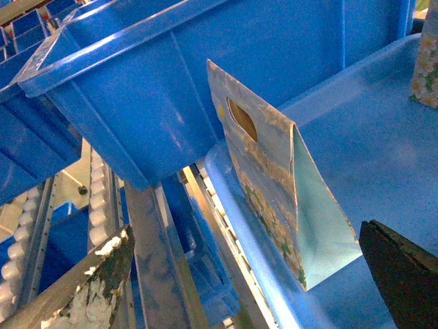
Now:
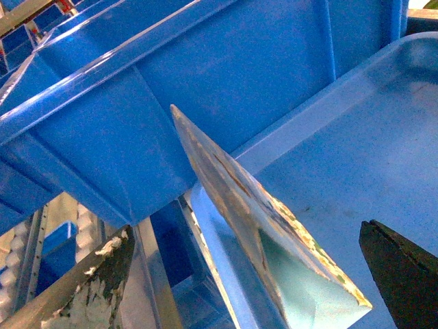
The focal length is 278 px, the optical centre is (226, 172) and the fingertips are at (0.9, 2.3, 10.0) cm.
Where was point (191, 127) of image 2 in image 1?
[225, 79]
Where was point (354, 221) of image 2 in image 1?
[353, 185]
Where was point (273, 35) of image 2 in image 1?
[292, 22]
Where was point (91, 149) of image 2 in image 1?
[124, 105]
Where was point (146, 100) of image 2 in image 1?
[178, 67]
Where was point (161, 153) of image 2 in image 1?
[181, 120]
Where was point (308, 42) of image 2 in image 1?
[323, 34]
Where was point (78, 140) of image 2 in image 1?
[114, 96]
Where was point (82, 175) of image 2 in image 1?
[112, 129]
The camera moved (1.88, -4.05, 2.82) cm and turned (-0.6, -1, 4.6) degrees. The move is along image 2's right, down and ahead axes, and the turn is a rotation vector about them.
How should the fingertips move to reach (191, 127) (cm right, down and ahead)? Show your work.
Same point in image 1: (225, 79)
Lens distortion: small
Without the rotation = (225, 79) rotated by (0.6, 1, -4.6) degrees = (222, 76)
Disparity in y = 76 - 127 = -51 px
Pixels from centre = 76 - 172 = -96 px
Depth = (focal length * move down - pixels from centre * move ahead) / disparity = (278 * (-4.05) - (-96) * 2.82) / (-51) = (-1125.9 - (-270.72)) / (-51) = -855.18 / (-51) = 16.8 cm
Right of the camera = (x - centre x) * depth / focal length = (191 - 226) * 16.8 / 278 = -2.1 cm
Down from the camera = (y - centre y) * depth / focal length = (127 - 172) * 16.8 / 278 = -2.7 cm
From the fingertips = (right, down, depth) - fingertips = (-2.1, -2.7, 16.8) - (0.9, 2.3, 10.0) = (-3.0, -5.0, 6.8) cm
Between the fingers? no
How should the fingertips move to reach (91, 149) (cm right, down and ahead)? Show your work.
Same point in image 1: (124, 105)
Lens distortion: small
Without the rotation = (124, 105) rotated by (0.6, 1, -4.6) degrees = (124, 111)
Disparity in y = 111 - 149 = -38 px
Pixels from centre = 111 - 172 = -61 px
Depth = (focal length * move down - pixels from centre * move ahead) / disparity = (278 * (-4.05) - (-61) * 2.82) / (-38) = (-1125.9 - (-172.02)) / (-38) = -953.88 / (-38) = 25.1 cm
Right of the camera = (x - centre x) * depth / focal length = (91 - 226) * 25.1 / 278 = -12.2 cm
Down from the camera = (y - centre y) * depth / focal length = (149 - 172) * 25.1 / 278 = -2.1 cm
From the fingertips = (right, down, depth) - fingertips = (-12.2, -2.1, 25.1) - (0.9, 2.3, 10.0) = (-13.1, -4.4, 15.1) cm
Between the fingers? no
